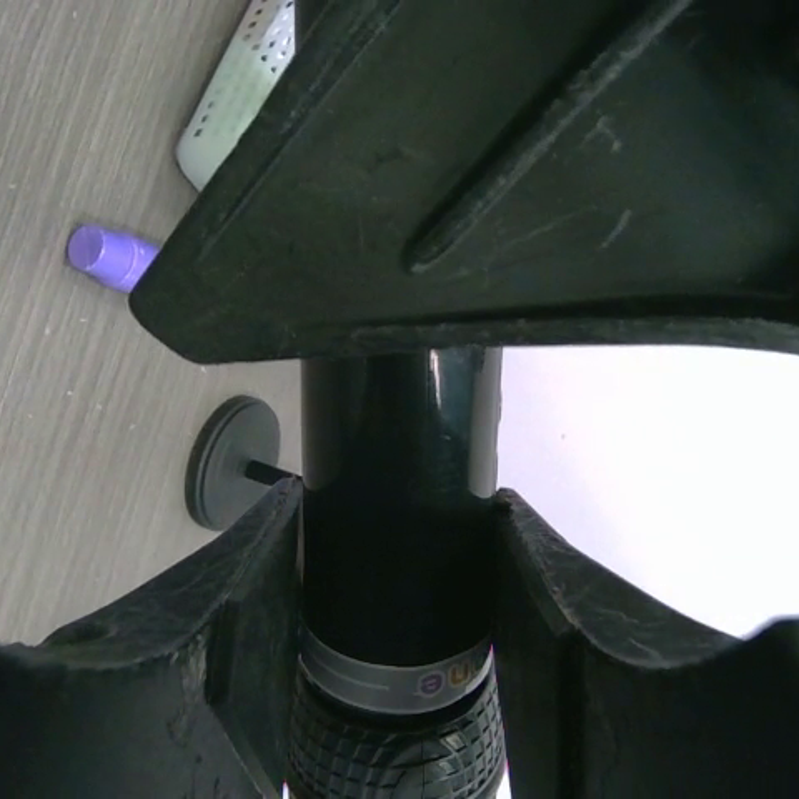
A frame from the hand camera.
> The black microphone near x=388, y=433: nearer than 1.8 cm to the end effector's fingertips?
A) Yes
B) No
B
